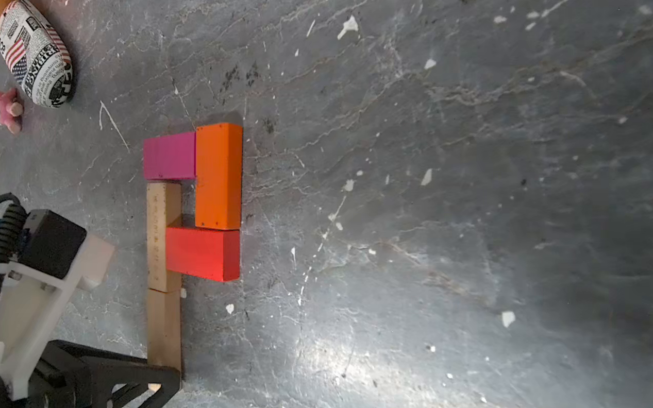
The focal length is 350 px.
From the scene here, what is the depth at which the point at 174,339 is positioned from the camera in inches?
9.57

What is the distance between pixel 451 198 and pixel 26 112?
519 millimetres

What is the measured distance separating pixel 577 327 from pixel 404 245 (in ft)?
0.217

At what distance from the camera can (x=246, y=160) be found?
0.704 feet

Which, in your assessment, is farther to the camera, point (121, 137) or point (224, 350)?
point (121, 137)

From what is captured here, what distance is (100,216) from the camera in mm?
310

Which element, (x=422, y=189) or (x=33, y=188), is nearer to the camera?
(x=422, y=189)

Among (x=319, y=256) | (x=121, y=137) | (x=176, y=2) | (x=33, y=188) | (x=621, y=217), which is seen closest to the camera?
(x=621, y=217)

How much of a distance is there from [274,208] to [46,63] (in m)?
0.298

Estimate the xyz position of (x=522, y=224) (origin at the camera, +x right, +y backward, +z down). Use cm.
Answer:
(7.3, -14.5, 0.8)

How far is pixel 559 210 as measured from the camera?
0.139 meters

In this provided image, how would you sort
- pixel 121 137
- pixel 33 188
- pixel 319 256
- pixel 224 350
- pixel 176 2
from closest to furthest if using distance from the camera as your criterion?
pixel 319 256 < pixel 224 350 < pixel 176 2 < pixel 121 137 < pixel 33 188

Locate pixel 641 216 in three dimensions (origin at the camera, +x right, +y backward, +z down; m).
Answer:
(0.101, -0.129, 0.005)

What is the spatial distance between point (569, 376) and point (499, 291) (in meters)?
0.035

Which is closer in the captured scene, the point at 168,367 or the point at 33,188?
the point at 168,367

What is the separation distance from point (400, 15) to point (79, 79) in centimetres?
32.9

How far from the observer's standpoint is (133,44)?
0.915 ft

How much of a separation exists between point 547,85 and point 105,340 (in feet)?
1.246

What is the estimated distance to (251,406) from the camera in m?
0.211

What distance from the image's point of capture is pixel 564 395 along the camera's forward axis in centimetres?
13.6

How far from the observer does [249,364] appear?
21.3 centimetres

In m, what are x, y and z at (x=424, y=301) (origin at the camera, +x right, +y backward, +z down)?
(0.043, -0.161, 0.042)

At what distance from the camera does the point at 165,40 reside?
0.842ft
